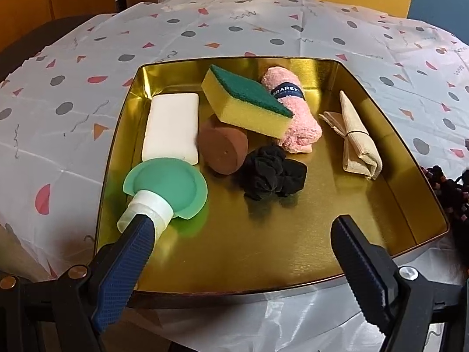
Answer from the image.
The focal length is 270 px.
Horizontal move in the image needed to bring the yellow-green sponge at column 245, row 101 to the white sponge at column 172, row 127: left.
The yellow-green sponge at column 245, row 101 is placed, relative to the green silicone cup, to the right in this shot.
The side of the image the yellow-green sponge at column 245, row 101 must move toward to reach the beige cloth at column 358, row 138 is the right.
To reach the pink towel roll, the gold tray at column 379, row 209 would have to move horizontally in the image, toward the left.
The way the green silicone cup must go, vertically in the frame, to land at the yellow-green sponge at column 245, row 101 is up.
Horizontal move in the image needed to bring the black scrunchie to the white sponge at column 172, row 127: left.
